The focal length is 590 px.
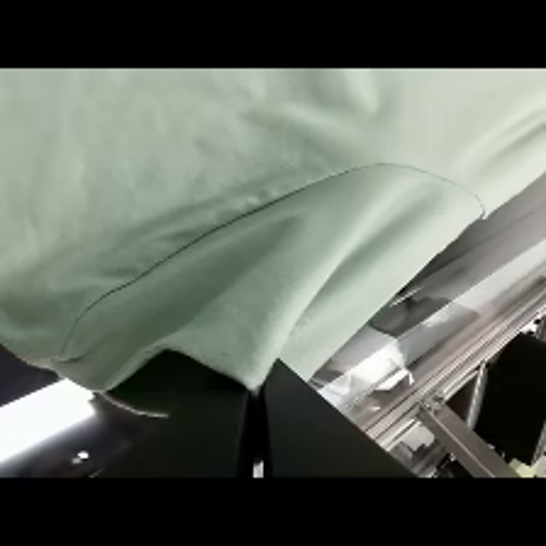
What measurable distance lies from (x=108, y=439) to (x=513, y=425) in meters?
0.511

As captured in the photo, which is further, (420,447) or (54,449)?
(420,447)

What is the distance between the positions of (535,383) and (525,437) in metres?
0.068

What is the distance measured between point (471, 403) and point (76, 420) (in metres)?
0.498

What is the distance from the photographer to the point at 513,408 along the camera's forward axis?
663mm

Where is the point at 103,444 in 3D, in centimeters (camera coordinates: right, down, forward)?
(-8.7, 9.3, 33.6)

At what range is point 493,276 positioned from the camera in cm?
61.5

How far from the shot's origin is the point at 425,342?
0.549 metres

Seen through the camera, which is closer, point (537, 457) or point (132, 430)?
point (132, 430)

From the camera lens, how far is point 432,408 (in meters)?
0.568

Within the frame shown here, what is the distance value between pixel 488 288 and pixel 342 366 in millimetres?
240

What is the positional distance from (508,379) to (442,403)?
5.06 inches

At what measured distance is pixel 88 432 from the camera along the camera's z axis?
325 millimetres

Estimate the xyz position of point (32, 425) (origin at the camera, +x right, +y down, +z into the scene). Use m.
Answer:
(-0.112, 0.073, 0.297)

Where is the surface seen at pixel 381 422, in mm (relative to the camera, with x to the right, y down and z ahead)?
(119, 132, 547)

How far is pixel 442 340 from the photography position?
0.575m

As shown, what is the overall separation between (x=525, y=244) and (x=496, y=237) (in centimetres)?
6.9

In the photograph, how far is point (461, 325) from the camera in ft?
1.959

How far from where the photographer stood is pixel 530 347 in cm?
66.7

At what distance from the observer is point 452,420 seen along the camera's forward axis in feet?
1.837

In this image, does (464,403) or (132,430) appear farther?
(464,403)
